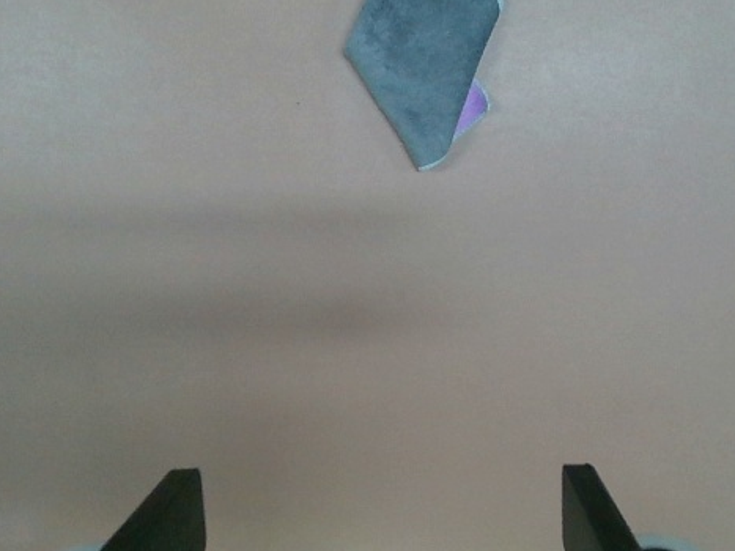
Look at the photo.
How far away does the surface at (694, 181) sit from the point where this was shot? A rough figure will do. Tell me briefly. Around 563mm.
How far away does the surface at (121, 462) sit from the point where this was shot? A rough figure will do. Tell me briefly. Around 712mm.
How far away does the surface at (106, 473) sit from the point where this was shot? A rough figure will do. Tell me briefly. Around 718mm.
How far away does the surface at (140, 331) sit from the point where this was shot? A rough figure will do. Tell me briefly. Around 672mm.
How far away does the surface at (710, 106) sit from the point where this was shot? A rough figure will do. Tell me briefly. Around 545mm.
